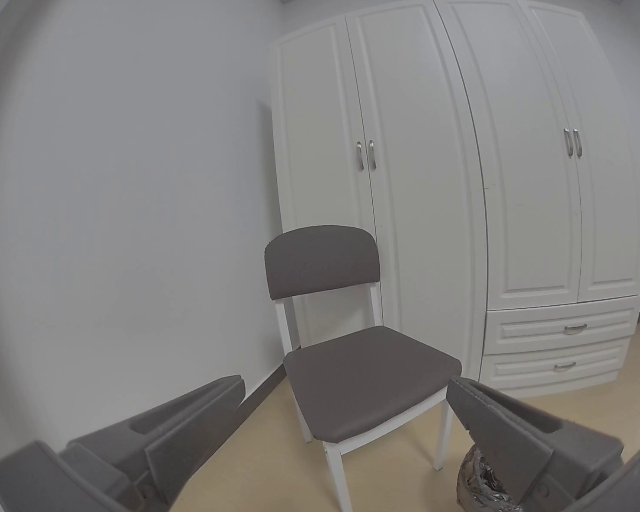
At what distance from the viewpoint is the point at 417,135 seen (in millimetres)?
700

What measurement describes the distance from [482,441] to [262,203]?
1245 millimetres

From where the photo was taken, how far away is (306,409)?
1.277ft

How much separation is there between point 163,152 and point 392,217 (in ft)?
2.781

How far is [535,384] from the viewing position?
0.592 meters

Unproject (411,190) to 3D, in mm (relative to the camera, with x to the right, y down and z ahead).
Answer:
(319, -235, 737)

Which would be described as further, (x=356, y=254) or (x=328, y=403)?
(x=356, y=254)

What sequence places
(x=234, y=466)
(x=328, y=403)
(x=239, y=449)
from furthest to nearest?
1. (x=239, y=449)
2. (x=234, y=466)
3. (x=328, y=403)

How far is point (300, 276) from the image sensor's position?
67.2 cm

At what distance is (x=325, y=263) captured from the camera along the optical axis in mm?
701

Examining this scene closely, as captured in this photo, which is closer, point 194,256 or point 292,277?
point 292,277

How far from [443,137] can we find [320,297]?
774mm

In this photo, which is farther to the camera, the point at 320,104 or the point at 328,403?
the point at 320,104

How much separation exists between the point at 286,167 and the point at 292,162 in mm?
33

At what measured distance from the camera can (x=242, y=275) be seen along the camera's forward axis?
3.340 feet

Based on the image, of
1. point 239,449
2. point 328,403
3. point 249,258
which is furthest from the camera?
point 249,258

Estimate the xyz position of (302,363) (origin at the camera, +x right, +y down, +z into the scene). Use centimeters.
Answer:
(-5.4, 29.3, 58.0)

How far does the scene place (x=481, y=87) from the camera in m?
0.572

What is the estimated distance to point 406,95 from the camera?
69.2 cm

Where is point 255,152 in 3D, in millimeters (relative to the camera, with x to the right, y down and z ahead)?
(-353, -558, 1146)

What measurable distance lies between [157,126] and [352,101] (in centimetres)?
71.7

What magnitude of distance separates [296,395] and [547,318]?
0.906 m

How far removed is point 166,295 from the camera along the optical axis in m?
0.666
